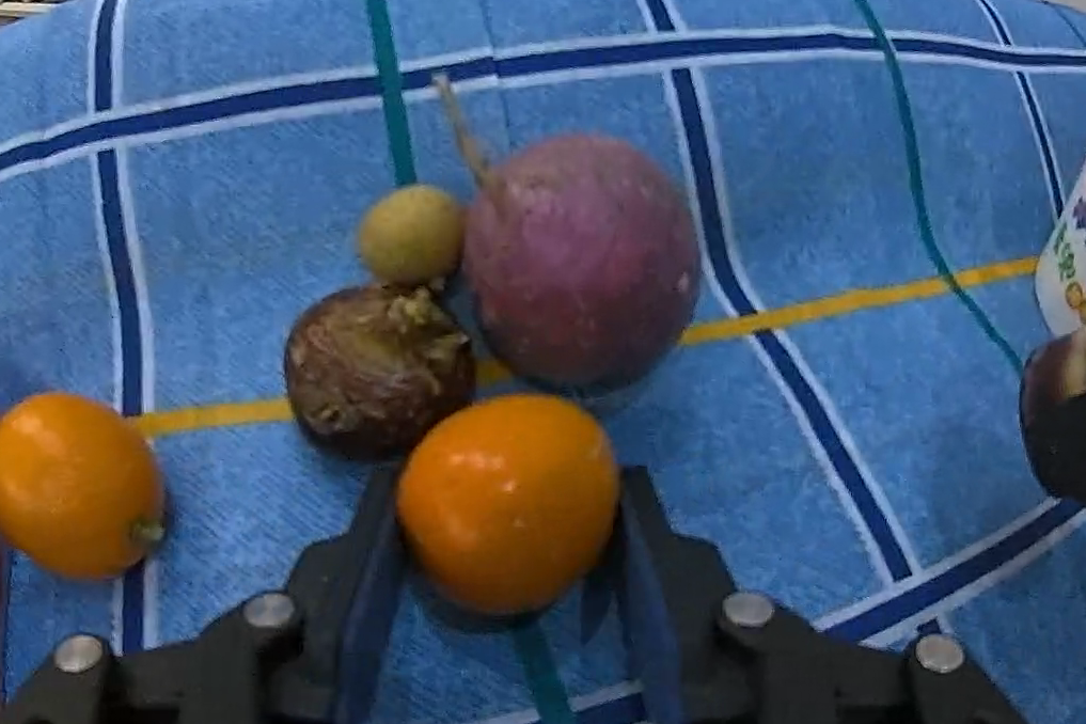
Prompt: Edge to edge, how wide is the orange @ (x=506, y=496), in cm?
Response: ~3.6 centimeters

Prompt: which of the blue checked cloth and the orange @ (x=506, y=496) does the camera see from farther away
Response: the blue checked cloth

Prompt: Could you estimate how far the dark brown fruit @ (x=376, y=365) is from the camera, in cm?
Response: ~12.4 centimeters

